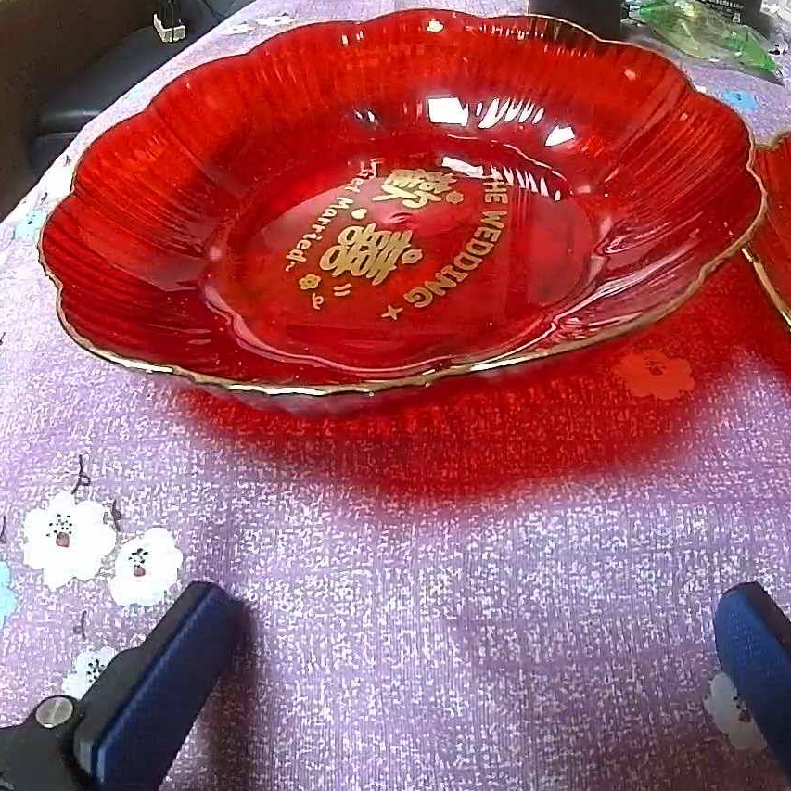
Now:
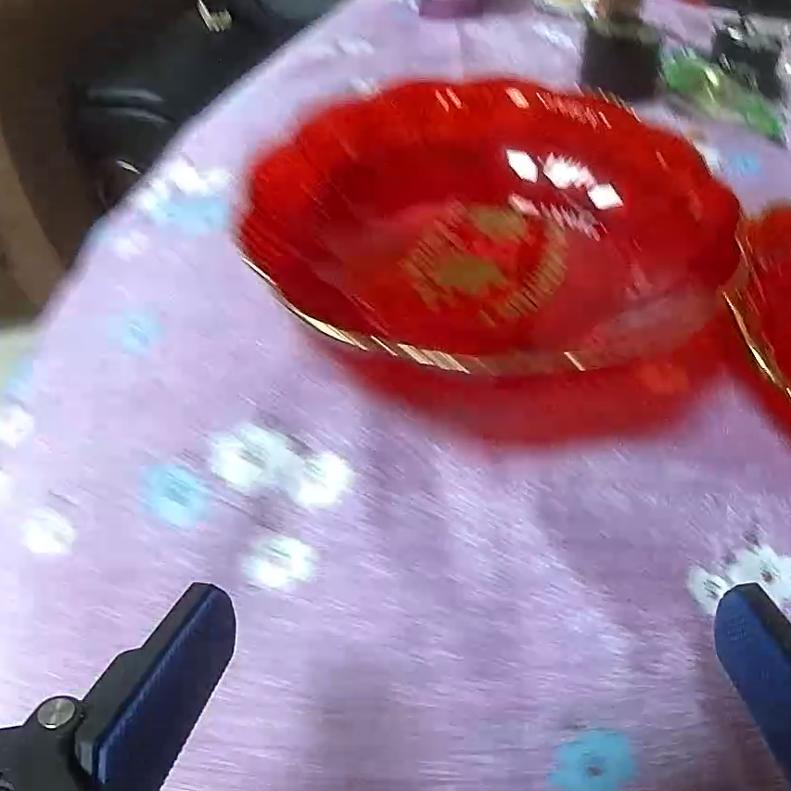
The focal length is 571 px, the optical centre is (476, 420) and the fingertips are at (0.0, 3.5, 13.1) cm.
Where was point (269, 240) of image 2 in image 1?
[92, 240]
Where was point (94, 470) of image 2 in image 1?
out of view
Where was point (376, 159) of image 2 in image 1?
[257, 124]
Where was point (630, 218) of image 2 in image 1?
[595, 159]
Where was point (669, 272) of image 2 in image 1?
[655, 223]
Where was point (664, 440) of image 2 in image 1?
[659, 471]
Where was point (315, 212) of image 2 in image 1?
[172, 197]
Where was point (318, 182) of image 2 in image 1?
[177, 158]
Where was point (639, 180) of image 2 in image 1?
[605, 110]
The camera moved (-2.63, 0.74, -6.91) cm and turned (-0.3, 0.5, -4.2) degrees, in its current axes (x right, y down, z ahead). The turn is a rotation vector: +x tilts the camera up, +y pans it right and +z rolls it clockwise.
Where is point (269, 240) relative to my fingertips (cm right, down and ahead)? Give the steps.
Match in image 1: (92, 240)
Lens distortion: too large to triangulate
Depth by eye ≈ 19.6 cm
Right of the camera ≈ -7.7 cm
Down from the camera ≈ -6.7 cm
From the fingertips = (right, down, depth) - fingertips = (-7.7, -6.7, 19.6) - (0.0, 3.5, 13.1) = (-7.7, -10.2, 6.5) cm
Between the fingers? no
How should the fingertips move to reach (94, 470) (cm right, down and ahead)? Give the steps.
Match in image 1: out of view, so can't triangulate
Depth by eye ≈ 16.8 cm
Right of the camera ≈ -13.5 cm
Down from the camera ≈ 1.8 cm
From the fingertips = (right, down, depth) - fingertips = (-13.5, 1.8, 16.8) - (0.0, 3.5, 13.1) = (-13.5, -1.7, 3.7) cm
Between the fingers? no
